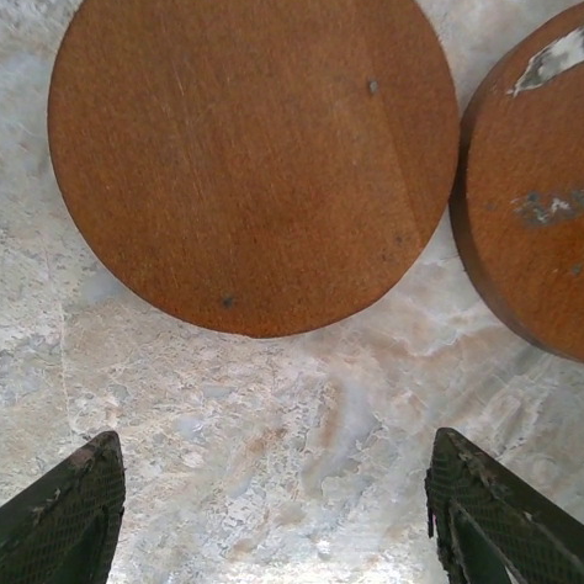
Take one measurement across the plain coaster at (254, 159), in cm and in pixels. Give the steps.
Physical size ≈ 10.6 cm
Edges: (53, 165), (454, 165)
Size in the image = 454 - 53 = 401 px
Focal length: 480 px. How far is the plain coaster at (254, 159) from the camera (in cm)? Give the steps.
Distance from the camera = focal length × physical size / size in the image = 480 × 10.6 / 401 = 12.7 cm
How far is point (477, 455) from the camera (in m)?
0.079
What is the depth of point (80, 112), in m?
0.121
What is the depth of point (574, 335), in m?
0.140
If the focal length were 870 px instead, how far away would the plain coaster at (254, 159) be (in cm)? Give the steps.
Distance from the camera = focal length × physical size / size in the image = 870 × 10.6 / 401 = 23.0 cm
